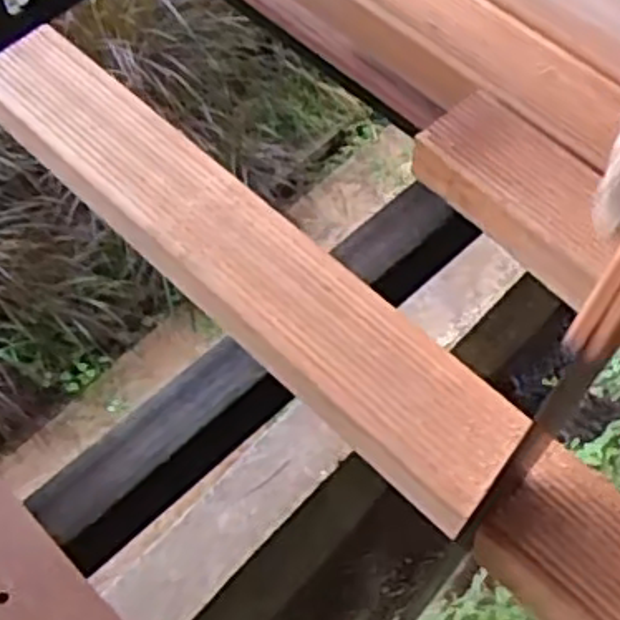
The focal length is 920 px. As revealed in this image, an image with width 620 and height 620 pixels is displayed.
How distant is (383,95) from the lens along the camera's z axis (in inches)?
30.67

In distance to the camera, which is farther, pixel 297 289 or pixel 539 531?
pixel 297 289

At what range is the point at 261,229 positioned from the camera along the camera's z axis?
1.918 ft

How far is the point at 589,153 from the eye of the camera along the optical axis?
60.2 cm

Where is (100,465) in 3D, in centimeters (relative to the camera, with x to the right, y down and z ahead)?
(-15.6, 11.6, 69.3)

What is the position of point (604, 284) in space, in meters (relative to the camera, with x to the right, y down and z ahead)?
(0.121, -0.011, 0.375)

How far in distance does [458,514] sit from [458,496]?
0.034 feet

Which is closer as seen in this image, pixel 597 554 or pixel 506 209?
pixel 597 554

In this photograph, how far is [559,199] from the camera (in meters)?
0.58

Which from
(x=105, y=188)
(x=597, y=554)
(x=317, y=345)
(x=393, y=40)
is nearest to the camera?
(x=597, y=554)

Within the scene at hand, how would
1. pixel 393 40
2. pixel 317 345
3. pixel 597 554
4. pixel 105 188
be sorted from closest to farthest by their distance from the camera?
pixel 597 554 → pixel 317 345 → pixel 105 188 → pixel 393 40

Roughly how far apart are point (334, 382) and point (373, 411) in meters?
0.03

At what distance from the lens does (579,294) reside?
563 millimetres

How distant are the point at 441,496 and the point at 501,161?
23.0 centimetres

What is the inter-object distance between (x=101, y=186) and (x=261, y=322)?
0.16 metres

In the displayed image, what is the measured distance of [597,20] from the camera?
0.66 metres

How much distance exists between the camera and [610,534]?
1.560 ft

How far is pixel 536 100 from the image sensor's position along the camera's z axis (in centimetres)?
63.5

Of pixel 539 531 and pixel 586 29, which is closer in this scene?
pixel 539 531

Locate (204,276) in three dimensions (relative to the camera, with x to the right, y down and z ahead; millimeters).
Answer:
(-65, -21, 572)

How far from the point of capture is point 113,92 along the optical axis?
65.7 centimetres

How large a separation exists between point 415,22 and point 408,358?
27.7 cm

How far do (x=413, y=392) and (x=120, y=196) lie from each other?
0.24 metres
